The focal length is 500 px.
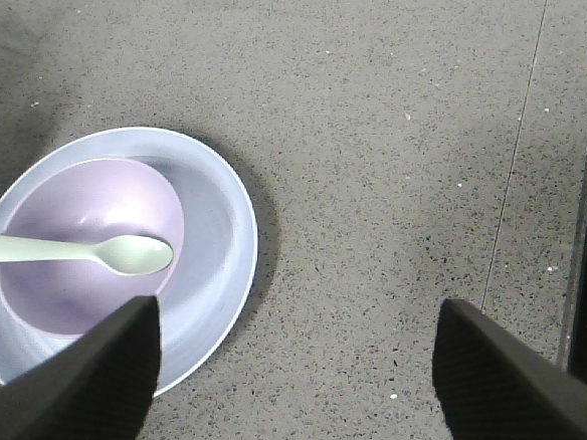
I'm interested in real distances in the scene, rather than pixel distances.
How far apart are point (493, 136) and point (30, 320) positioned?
372mm

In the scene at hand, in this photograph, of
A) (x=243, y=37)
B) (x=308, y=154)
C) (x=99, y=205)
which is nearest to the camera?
(x=99, y=205)

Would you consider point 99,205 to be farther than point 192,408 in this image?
Yes

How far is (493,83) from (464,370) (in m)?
0.391

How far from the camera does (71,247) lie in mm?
361

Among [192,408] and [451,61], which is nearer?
[192,408]

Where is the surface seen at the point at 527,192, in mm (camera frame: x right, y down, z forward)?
(183, -22, 389)

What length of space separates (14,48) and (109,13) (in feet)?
0.340

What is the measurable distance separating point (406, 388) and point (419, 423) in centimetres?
2.3

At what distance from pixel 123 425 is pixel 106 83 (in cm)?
45.2

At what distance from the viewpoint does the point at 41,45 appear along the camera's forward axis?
1.712 ft

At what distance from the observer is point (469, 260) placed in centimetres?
37.1

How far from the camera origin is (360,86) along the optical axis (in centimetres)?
45.0

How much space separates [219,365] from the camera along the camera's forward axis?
36.0 cm

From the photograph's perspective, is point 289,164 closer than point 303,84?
Yes

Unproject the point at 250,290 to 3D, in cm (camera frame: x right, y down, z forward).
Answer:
(-3.2, 5.4, 38.1)

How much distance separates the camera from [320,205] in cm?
40.4

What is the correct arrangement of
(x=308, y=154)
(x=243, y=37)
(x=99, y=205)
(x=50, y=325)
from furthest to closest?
(x=243, y=37), (x=308, y=154), (x=99, y=205), (x=50, y=325)

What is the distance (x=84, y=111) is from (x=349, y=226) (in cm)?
27.8

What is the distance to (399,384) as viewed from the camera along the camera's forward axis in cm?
34.1

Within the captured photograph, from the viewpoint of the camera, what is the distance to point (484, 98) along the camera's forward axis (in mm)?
429

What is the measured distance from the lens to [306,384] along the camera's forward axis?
348 mm

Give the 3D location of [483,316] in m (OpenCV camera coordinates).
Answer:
(0.041, 0.021, 0.107)
